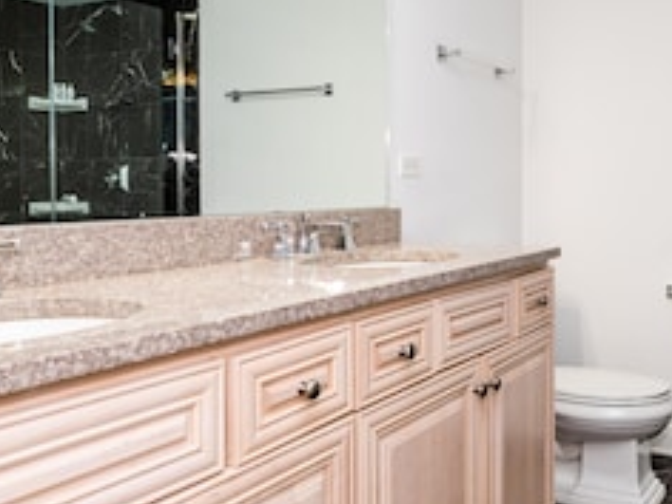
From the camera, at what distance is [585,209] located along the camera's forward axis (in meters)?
2.83

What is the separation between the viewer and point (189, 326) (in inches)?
40.7

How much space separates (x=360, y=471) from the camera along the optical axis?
135 centimetres

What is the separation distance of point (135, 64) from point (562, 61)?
175 centimetres

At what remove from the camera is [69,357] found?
2.99 feet

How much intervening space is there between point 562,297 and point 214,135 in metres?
1.65

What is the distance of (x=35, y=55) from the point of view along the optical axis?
1.52 meters

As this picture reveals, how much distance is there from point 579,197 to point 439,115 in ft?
2.54

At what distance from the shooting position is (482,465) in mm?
1703

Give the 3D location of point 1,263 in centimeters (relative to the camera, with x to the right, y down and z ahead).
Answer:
(-53, 1, 144)

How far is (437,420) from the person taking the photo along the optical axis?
1.55 meters

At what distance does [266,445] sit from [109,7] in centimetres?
101

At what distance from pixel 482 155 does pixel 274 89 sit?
3.26 ft

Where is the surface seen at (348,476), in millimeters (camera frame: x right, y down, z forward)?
(41, 378, 1335)

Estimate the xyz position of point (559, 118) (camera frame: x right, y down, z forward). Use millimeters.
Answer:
(914, -542, 2856)

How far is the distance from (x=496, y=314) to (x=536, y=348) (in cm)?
26

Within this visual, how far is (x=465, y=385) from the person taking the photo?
1.64m

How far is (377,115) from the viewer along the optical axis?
7.22 ft
